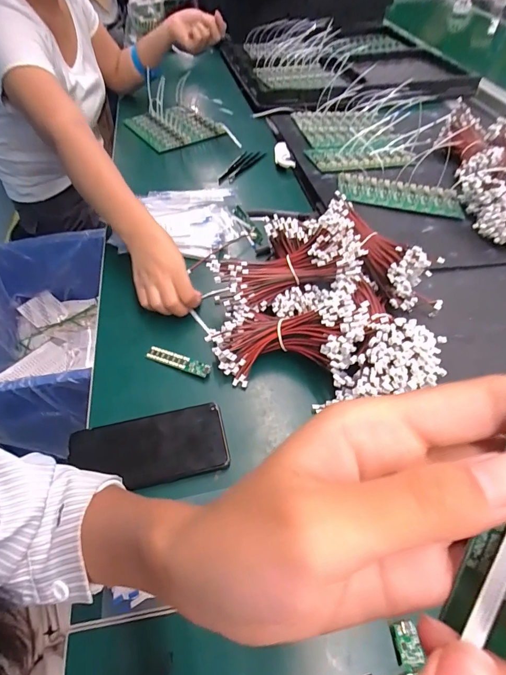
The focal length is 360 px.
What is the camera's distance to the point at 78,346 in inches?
30.87

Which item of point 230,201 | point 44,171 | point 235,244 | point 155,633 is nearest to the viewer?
point 155,633

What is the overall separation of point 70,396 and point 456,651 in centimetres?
63.0

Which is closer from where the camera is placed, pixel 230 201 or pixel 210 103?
pixel 230 201

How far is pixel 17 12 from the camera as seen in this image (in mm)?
556

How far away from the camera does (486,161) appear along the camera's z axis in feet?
2.080

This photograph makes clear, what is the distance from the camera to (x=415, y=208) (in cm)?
58.8

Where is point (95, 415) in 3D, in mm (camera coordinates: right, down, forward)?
(-165, 82, 373)

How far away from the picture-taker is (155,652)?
0.264 meters

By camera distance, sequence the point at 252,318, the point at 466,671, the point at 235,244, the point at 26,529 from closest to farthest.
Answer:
the point at 466,671 < the point at 26,529 < the point at 252,318 < the point at 235,244

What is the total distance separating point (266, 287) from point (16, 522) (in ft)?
1.067

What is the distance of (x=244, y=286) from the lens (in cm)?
43.2

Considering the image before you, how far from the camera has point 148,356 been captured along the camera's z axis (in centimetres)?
43.1

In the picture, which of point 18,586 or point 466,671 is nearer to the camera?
point 466,671

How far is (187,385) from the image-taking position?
1.320 ft

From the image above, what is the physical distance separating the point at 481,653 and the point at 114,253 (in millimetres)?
548

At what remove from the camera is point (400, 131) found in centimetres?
66.9

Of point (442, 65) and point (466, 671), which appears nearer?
point (466, 671)

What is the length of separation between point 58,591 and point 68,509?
4.7 cm

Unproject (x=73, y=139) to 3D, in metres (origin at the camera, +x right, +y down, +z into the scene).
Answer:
(-0.256, -0.281, 0.523)

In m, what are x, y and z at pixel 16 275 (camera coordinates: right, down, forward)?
(-0.534, -0.139, 0.813)

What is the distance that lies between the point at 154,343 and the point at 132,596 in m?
0.260

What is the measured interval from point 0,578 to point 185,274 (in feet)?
1.097
